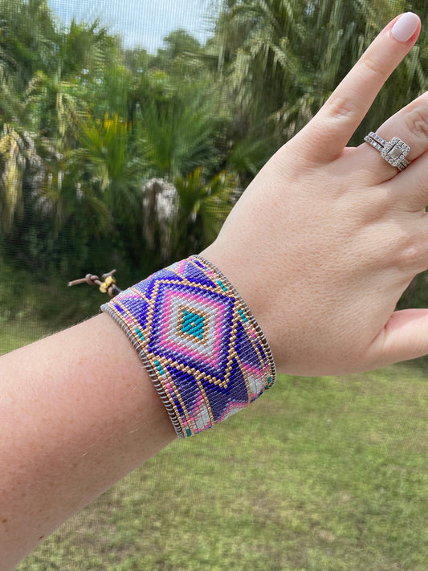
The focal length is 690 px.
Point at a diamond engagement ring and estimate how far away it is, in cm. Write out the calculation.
Pixel: (390, 149)
Edge pixels: (366, 135), (409, 162)
Size in the image = √((409 - 366)² + (162 - 135)²) = 51 px
Real size ≈ 1.8 cm
Distance from the camera = focal length × real size / size in the image = 690 × 1.8 / 51 = 24.4 cm
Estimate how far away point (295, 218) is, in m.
0.241
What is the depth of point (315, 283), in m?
0.237
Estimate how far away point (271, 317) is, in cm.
22.9
